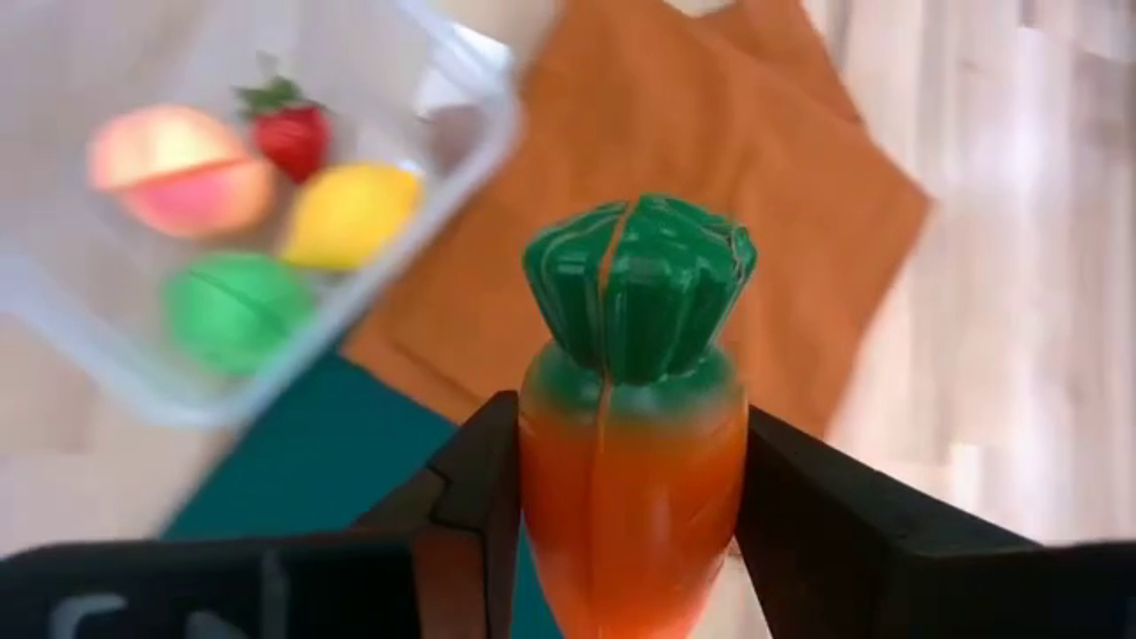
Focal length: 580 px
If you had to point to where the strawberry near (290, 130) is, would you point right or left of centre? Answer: left
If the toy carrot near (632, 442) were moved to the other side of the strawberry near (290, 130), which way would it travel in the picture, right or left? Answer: left
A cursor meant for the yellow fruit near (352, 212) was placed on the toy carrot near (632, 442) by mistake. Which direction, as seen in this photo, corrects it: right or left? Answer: left
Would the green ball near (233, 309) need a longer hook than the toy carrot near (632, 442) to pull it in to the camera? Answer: yes
